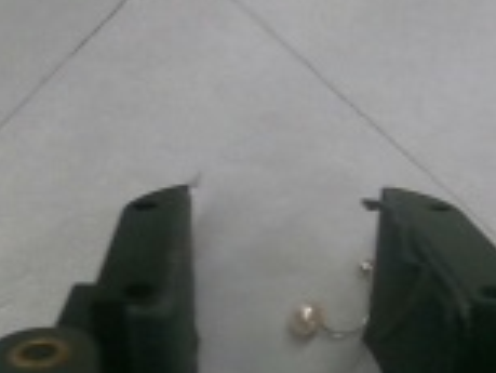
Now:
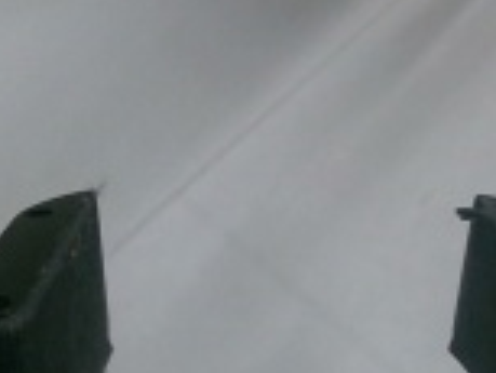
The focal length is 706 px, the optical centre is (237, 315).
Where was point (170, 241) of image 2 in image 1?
[159, 34]
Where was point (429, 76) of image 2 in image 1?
out of view
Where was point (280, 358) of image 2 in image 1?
[333, 232]
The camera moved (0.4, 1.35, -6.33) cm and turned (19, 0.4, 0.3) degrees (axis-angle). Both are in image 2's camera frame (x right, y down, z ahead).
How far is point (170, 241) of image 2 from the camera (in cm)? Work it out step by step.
In image 1: (159, 34)
Lens distortion: small
Without the rotation = (159, 34) rotated by (-19, -0.4, -0.3) degrees = (159, 282)
Disparity in y = 282 - 241 = 41 px
Pixels from centre = 282 - 315 = -33 px
Depth = (focal length * move down - pixels from centre * move ahead) / disparity = (706 * 1.35 - (-33) * (-6.33)) / 41 = (953.1 - 208.89) / 41 = 744.21 / 41 = 18.2 cm
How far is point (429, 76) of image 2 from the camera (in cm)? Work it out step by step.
In image 1: out of view, so can't triangulate
Estimated depth ≈ 21.2 cm
